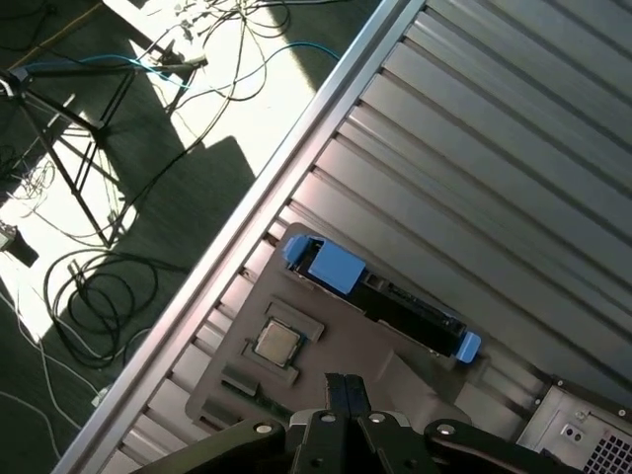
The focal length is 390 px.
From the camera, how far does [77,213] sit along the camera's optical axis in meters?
1.204

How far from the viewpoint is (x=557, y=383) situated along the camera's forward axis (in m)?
0.360

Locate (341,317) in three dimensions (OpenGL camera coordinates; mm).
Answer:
(23, -70, -363)

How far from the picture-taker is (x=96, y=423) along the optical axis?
0.363 meters

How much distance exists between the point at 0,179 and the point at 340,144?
1298 mm

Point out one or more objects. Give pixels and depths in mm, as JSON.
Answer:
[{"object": "processor chip", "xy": [277, 342], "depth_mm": 351}, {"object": "disk", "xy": [395, 301], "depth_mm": 220}]

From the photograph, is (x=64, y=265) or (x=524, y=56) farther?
(x=64, y=265)

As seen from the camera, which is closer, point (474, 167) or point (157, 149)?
point (474, 167)

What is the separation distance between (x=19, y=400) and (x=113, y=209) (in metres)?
0.657

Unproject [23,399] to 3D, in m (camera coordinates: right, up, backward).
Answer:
(-0.907, -0.487, -1.195)

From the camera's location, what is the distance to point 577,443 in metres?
0.322

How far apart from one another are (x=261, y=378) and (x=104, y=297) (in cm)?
103.8

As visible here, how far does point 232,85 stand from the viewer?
4.027ft

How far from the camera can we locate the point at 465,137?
1.259ft

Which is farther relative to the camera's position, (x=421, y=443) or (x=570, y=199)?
(x=570, y=199)

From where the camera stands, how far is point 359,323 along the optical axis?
0.364 metres

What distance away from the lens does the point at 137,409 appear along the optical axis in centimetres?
36.5

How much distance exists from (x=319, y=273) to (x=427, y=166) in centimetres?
21.7
